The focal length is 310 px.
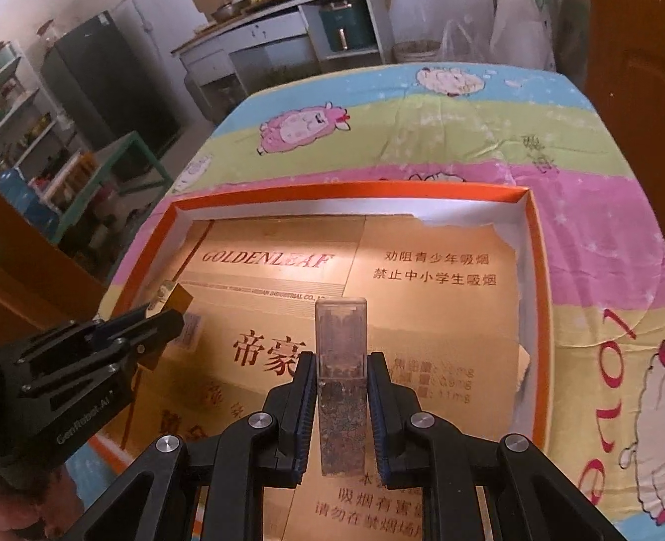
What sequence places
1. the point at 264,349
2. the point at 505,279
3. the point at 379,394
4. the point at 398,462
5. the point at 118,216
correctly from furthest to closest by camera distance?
the point at 118,216 → the point at 264,349 → the point at 505,279 → the point at 379,394 → the point at 398,462

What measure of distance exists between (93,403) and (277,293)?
135mm

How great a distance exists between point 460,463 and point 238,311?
17.6 centimetres

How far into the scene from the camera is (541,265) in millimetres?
131

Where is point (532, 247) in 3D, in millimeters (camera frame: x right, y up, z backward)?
(110, 14, -144)

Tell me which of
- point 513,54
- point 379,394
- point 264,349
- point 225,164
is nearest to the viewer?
point 379,394

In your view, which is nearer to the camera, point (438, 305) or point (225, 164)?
point (438, 305)

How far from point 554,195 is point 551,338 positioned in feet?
0.447

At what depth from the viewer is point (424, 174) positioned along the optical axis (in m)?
0.232

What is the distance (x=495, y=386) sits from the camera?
0.130 meters

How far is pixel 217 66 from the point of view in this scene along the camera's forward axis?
1420 millimetres

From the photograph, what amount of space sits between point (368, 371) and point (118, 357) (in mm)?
122

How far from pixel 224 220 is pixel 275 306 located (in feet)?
0.382

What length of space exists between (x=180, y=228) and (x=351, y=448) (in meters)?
0.254

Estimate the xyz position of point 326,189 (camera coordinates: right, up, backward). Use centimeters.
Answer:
(-0.4, 5.6, -20.8)

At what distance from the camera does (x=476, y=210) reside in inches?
7.00

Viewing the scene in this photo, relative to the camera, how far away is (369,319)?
0.172 metres

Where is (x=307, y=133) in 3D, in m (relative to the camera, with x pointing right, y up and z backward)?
(-0.029, 0.155, -0.323)

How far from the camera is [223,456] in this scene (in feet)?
0.206

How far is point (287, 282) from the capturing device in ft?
0.673

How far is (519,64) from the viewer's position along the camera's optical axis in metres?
0.818

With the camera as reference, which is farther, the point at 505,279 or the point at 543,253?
the point at 505,279

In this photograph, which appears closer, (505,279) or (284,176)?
(505,279)
